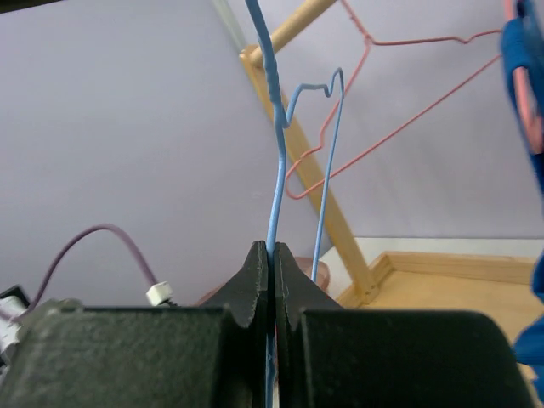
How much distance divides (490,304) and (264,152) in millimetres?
705

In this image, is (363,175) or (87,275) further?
(363,175)

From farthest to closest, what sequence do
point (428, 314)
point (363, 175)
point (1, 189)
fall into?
1. point (363, 175)
2. point (1, 189)
3. point (428, 314)

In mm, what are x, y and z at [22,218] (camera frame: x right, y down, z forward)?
(-540, 22, 703)

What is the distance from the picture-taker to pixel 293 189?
1084 mm

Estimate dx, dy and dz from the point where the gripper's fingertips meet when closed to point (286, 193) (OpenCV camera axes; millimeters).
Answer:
(35, -64, 889)

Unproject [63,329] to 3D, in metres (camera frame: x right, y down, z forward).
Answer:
(-0.021, 0.012, 0.032)

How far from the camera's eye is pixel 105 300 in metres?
0.778

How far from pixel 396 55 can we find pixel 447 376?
0.764 metres

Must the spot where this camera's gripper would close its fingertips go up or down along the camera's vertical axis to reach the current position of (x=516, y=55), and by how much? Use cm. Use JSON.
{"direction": "up", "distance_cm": 12.0}

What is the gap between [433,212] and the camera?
81.6cm

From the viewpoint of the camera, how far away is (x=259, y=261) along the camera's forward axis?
0.118m

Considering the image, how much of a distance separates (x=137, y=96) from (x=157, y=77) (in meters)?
0.078

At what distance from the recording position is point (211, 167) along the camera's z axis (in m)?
0.937

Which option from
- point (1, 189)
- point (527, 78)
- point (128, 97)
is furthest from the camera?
point (128, 97)

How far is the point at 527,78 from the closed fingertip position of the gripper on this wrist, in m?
0.205

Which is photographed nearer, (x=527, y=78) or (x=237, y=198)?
(x=527, y=78)

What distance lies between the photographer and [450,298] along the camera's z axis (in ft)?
2.019

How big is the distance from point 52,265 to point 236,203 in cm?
47.4

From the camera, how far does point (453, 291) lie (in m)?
0.629

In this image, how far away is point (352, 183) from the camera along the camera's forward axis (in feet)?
3.186

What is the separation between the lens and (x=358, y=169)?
925 mm

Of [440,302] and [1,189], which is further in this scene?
[1,189]

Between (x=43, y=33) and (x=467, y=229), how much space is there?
3.503 ft

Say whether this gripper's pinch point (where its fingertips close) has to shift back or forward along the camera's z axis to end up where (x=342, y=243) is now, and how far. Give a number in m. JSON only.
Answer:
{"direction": "forward", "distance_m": 0.543}

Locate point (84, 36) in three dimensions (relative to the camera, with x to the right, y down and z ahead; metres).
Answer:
(-0.455, -0.407, 0.784)

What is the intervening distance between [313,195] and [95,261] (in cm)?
52.8
